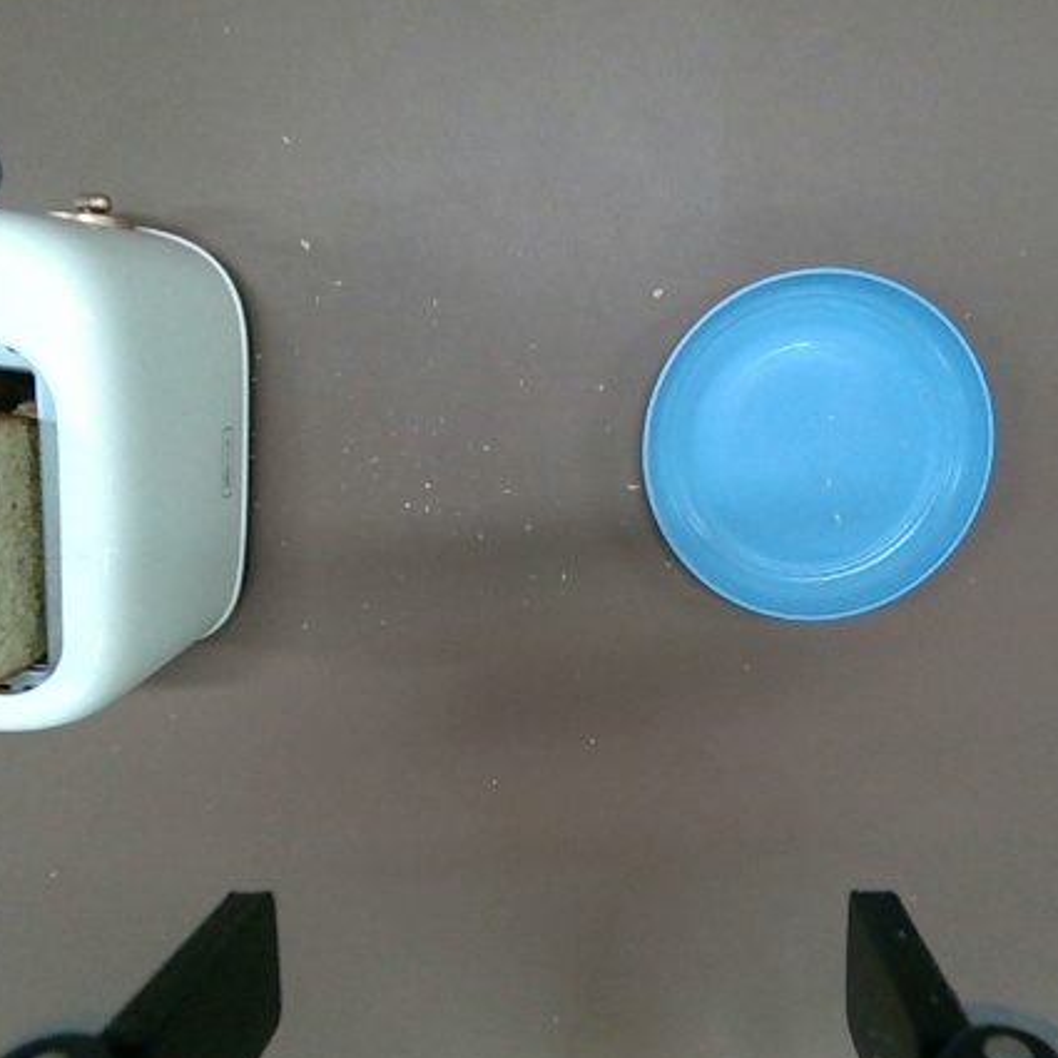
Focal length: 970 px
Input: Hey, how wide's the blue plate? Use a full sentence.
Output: The real width of the blue plate is roughly 199 mm.
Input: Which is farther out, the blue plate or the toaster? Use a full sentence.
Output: Of the blue plate and the toaster, the one with the larger depth is the blue plate.
